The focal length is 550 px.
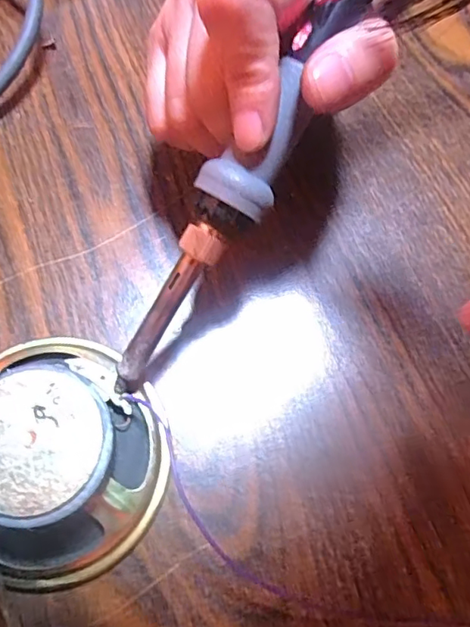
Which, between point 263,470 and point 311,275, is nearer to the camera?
point 263,470

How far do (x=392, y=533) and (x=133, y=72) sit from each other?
0.208 meters

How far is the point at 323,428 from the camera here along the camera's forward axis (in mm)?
183

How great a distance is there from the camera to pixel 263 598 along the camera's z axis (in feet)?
0.530

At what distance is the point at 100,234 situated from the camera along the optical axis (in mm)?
206

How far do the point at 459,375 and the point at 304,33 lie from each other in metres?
0.121

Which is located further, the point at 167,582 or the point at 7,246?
the point at 7,246

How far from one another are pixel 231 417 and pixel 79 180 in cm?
11.1

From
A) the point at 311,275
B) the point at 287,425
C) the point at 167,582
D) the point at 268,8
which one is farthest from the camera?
the point at 311,275

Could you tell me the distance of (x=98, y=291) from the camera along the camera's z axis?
196 mm

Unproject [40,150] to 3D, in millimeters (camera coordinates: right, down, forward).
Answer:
(-80, -67, 218)

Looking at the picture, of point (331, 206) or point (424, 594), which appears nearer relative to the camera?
point (424, 594)

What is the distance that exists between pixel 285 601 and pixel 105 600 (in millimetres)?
51

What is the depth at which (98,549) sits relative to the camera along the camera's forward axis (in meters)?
0.159

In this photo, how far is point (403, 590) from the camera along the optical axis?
0.166m

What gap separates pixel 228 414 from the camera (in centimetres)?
18.3

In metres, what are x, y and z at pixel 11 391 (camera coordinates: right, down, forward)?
(-0.065, 0.022, 0.156)

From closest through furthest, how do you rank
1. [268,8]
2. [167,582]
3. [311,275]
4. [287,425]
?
[268,8] < [167,582] < [287,425] < [311,275]

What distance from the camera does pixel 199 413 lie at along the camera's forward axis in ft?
0.598

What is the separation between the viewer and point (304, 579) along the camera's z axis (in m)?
0.165

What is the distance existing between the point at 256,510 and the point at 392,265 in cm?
10.1

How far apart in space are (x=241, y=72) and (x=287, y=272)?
81 mm

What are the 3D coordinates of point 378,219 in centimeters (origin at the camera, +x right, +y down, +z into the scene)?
(5.5, -3.7, 21.8)
